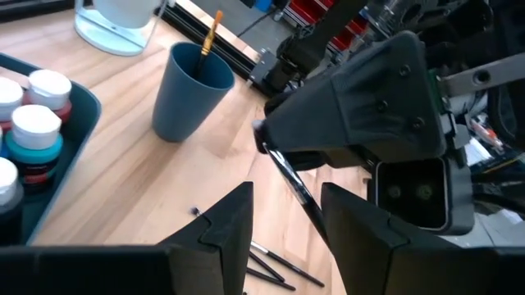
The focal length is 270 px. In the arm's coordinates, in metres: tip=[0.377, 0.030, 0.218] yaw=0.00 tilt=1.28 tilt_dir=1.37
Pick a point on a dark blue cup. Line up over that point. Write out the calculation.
Dark blue cup: pixel (189, 97)
Spot straight below the gripper: below the image
Error right in the image ~ -0.044 m
Error up in the image ~ 0.207 m
Image right, in the arm's axes = (cos(yaw), sin(yaw)) = (cos(0.00), sin(0.00)) = (1.000, 0.000)
Image up, in the arm's axes = (-sin(yaw), cos(yaw)) = (0.000, 1.000)
Move = error right * image right + error up * image up = -0.044 * (1.000, 0.000) + 0.207 * (0.000, 1.000) = (-0.044, 0.207) m
Goal = tip + move = (0.377, 0.030) + (-0.044, 0.207) = (0.333, 0.237) m
Distance to move = sqrt((-0.044)**2 + 0.207**2) = 0.212 m
Lined up already (within 0.02 m)? 0.212 >= 0.02, so no
